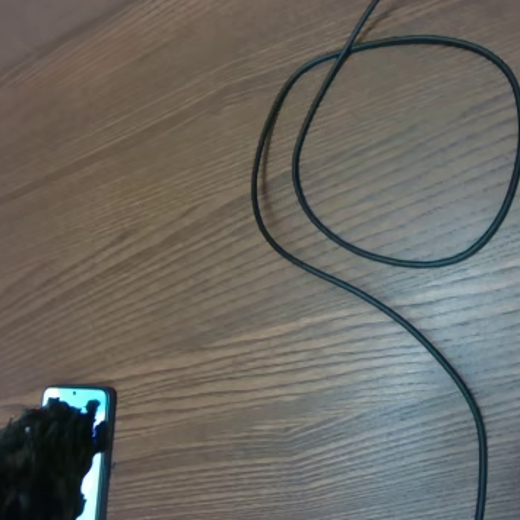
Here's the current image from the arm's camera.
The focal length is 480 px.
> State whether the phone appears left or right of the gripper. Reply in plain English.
Left for the phone.
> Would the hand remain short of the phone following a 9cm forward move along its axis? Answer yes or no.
yes
